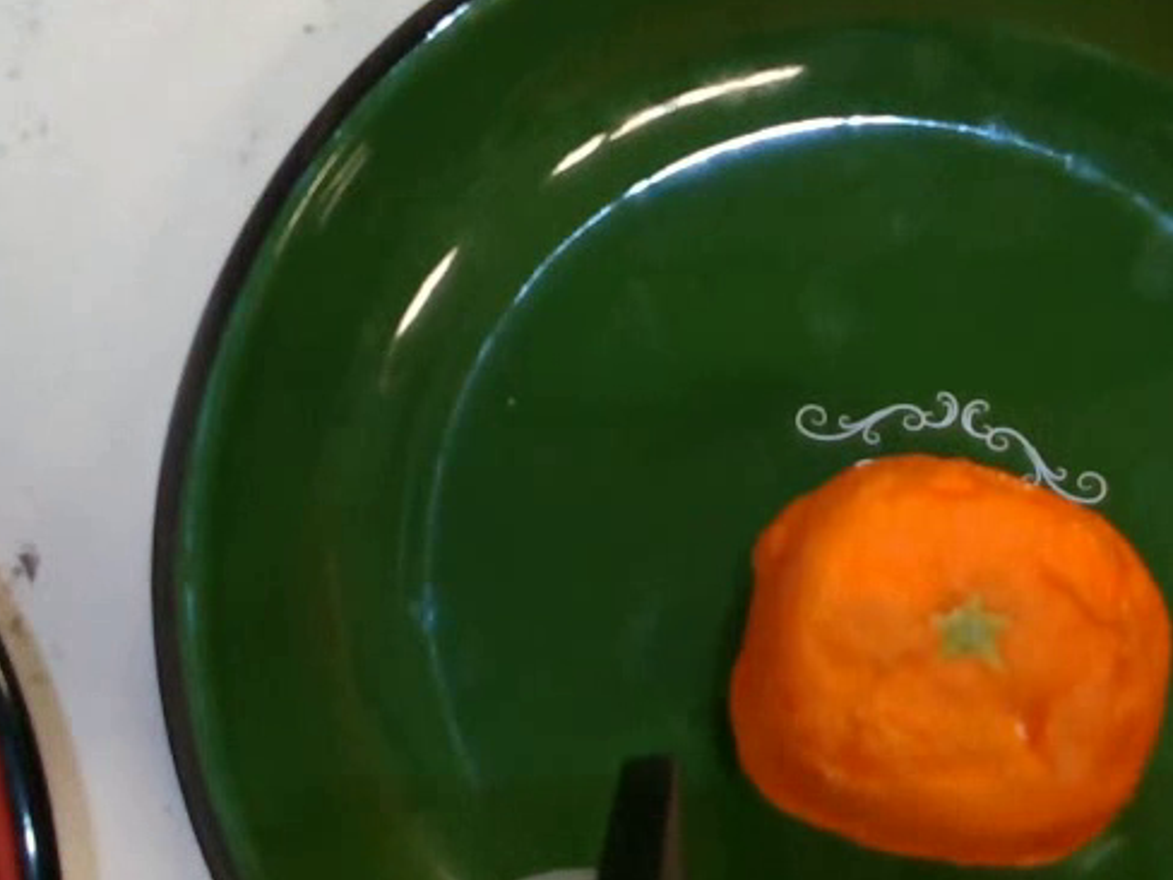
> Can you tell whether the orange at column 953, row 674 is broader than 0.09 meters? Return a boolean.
False
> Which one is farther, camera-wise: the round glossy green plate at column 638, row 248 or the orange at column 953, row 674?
The more distant is the round glossy green plate.
